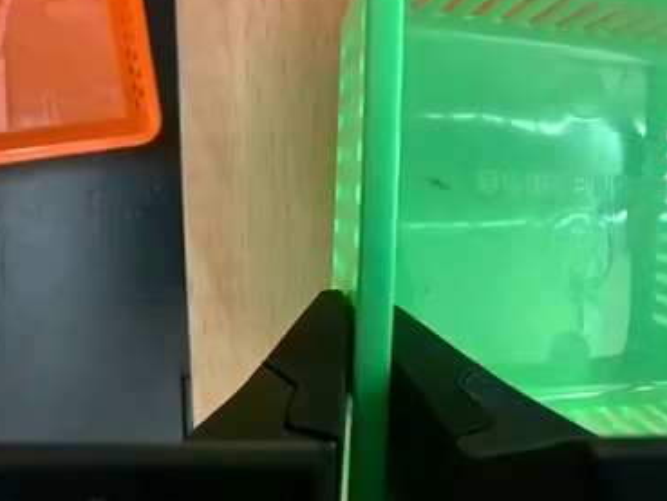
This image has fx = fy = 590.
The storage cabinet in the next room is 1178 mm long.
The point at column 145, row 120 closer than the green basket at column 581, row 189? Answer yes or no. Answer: no
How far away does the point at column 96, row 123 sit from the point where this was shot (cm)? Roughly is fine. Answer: approx. 25 centimeters
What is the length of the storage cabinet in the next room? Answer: The storage cabinet in the next room is 1178 mm long.
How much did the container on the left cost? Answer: I can't tell its price from the photo.
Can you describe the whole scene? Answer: A black gripper has its two jaws on either side of the rim of a green plastic basket, which is on a light wood-look surface. To the left, part of an orange plastic basket can be seen against a dark surface.
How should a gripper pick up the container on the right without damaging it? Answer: Grip it firmly but gently by its rim, and lift slowly so the thin plastic doesn't bend or tip.
